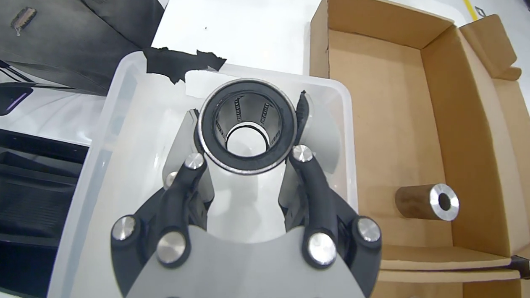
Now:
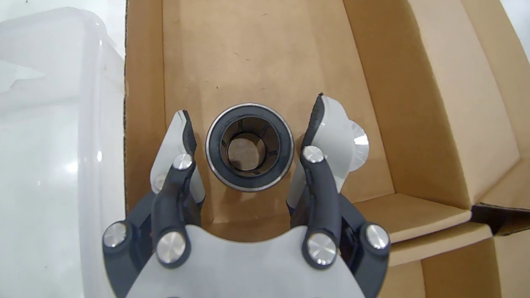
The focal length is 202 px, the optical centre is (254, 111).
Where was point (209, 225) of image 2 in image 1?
hidden
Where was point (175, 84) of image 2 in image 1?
hidden
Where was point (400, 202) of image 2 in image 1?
[461, 250]
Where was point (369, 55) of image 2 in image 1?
[448, 143]
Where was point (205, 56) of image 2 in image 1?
hidden
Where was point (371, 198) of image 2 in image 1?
[437, 245]
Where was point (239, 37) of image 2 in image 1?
[362, 106]
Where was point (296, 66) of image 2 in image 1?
[397, 136]
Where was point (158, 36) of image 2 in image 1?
hidden
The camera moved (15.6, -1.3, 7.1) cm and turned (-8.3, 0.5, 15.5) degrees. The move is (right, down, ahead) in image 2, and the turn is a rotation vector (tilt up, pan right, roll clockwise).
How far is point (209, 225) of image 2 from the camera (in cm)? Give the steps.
Same point in image 1: hidden, so can't triangulate
Depth ≈ 16.5 cm
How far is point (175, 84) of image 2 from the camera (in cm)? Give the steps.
Same point in image 1: hidden, so can't triangulate
Depth ≈ 19.3 cm
